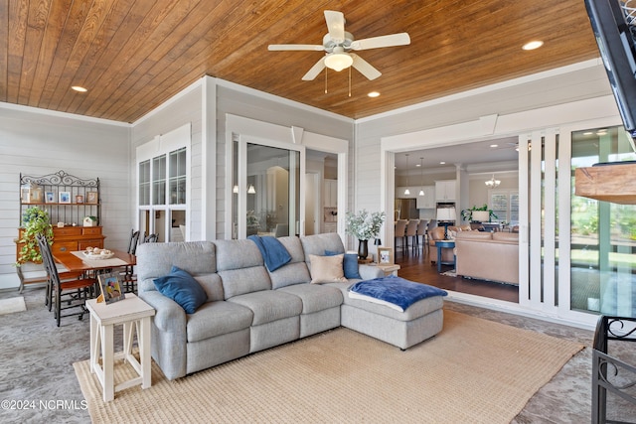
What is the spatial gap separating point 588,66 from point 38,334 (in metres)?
6.58

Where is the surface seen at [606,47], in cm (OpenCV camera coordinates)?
(43, -24, 50)

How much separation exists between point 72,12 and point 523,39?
4148 millimetres

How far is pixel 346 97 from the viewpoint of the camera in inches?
199

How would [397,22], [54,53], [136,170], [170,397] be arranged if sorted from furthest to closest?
[136,170], [54,53], [397,22], [170,397]

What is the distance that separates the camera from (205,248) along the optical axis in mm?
3451

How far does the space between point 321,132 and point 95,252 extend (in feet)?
12.1

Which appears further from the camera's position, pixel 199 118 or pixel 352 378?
pixel 199 118

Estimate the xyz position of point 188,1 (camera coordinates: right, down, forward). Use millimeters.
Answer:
(-1057, -1716, 2779)

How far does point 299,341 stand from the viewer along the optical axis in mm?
3367

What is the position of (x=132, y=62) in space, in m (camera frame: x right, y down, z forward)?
(-2.11, -1.71, 3.88)

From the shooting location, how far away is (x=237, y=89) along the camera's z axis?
4582 mm

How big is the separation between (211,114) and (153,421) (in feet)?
11.0

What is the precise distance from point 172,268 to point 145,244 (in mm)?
333

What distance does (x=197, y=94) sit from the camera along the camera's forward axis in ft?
14.6

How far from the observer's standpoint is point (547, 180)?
4.14 m

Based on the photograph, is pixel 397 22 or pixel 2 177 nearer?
pixel 397 22

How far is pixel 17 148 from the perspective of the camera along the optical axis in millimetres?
5578

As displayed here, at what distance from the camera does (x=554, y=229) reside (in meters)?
4.08

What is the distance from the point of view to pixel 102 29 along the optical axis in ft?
10.5

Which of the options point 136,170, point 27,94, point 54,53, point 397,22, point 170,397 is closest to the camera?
point 170,397

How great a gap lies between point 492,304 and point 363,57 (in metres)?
3.62

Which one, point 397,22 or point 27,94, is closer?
point 397,22
